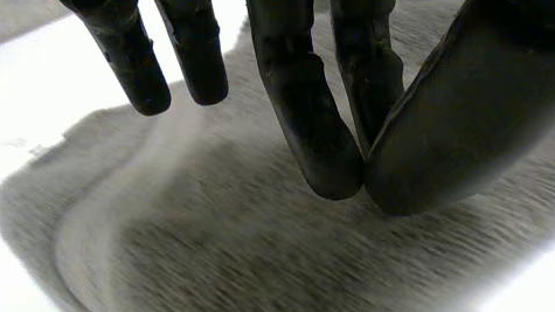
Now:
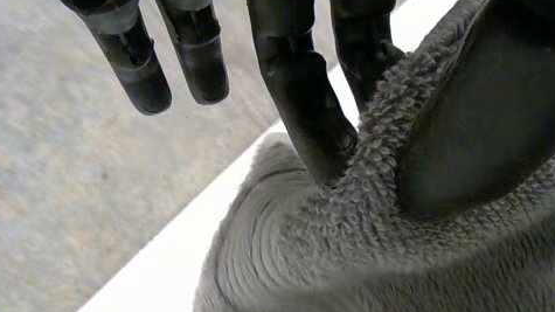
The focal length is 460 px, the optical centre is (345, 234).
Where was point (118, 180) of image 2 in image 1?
out of view
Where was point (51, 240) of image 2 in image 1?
out of view
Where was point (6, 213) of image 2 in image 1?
out of view
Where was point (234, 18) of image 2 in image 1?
out of view
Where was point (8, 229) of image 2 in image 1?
out of view
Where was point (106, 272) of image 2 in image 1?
out of view
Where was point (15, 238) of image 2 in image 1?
out of view
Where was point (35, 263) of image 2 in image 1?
out of view
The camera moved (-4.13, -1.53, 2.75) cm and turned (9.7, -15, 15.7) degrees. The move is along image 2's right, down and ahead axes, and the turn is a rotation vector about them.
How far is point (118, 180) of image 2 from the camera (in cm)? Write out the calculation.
In image 1: out of view, so can't triangulate
Depth ≈ 59.1 cm
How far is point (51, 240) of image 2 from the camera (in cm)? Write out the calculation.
In image 1: out of view, so can't triangulate
Depth ≈ 56.7 cm
